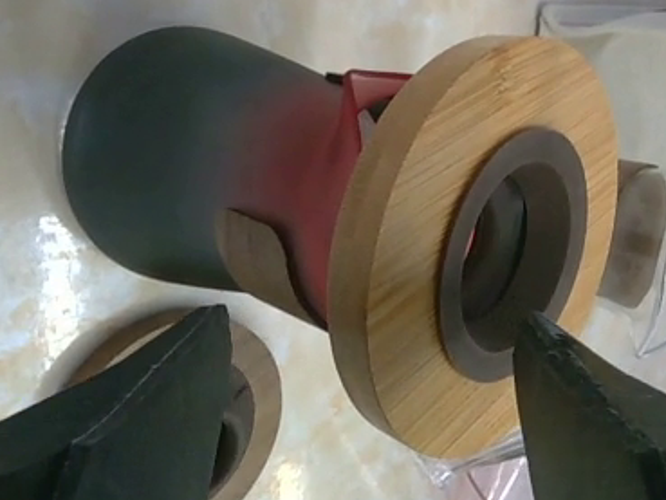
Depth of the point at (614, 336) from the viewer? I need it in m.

I'd estimate 0.580 metres.

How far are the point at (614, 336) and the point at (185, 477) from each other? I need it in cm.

Looks like 53.2 centimetres.

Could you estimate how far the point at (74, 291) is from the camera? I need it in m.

That's 0.246 metres.

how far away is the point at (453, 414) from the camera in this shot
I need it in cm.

Roughly 16.1 centimetres.

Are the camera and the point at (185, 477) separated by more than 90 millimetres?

Yes

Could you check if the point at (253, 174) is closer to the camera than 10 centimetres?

No

